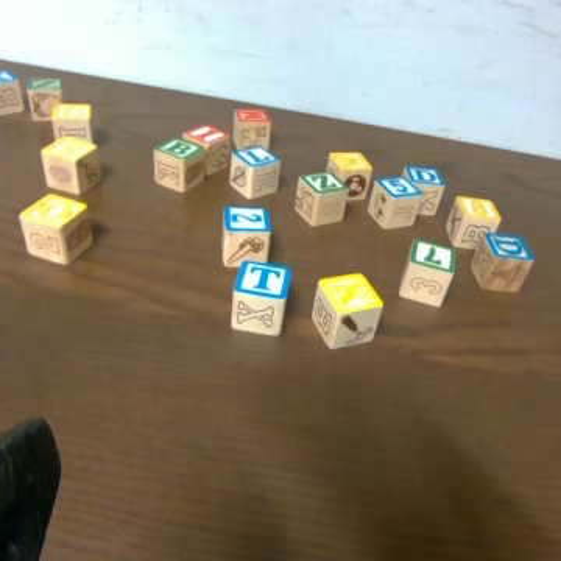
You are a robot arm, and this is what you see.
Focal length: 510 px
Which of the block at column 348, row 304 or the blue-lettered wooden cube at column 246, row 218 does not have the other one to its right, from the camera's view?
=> The block
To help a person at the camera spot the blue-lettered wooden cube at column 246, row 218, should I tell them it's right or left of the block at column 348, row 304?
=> Left
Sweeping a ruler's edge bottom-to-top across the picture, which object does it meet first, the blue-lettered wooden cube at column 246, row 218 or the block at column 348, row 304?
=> The block
